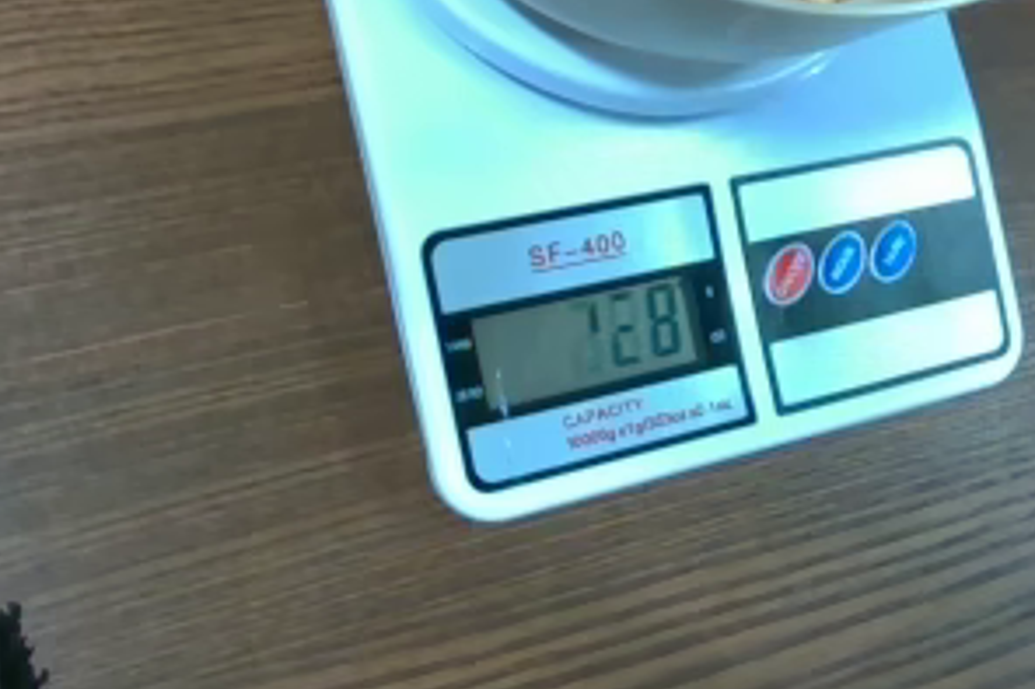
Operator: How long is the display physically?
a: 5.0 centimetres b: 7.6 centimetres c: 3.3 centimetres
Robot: a
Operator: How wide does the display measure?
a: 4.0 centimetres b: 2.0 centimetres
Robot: b
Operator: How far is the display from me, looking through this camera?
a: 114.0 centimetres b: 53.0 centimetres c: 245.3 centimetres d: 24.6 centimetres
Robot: d
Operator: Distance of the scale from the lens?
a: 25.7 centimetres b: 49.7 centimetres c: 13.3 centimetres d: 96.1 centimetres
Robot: a
